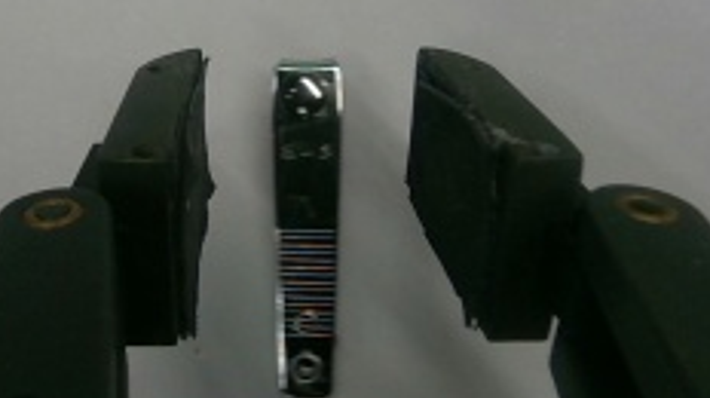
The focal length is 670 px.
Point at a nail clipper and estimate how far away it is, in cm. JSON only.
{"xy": [307, 225], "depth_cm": 11.5}
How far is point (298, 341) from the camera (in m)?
0.112
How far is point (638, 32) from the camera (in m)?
0.123
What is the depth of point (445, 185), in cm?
9.1
